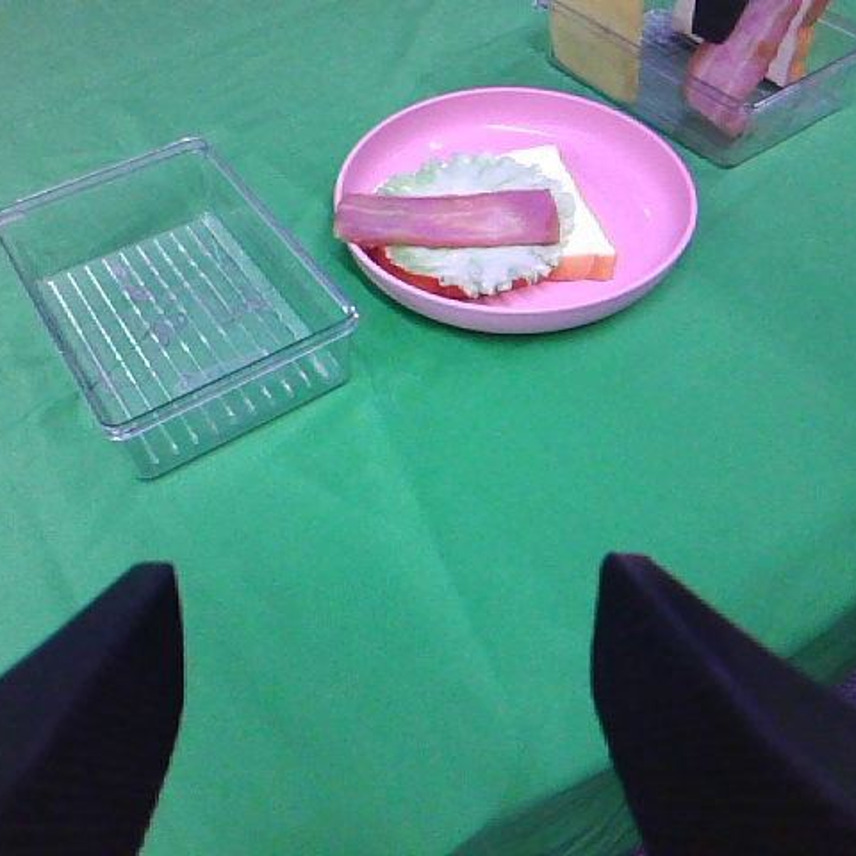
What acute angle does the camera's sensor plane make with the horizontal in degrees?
38 deg
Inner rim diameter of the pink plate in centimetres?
20 centimetres
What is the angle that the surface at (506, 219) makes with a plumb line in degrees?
76 deg
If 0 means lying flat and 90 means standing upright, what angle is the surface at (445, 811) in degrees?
0 deg
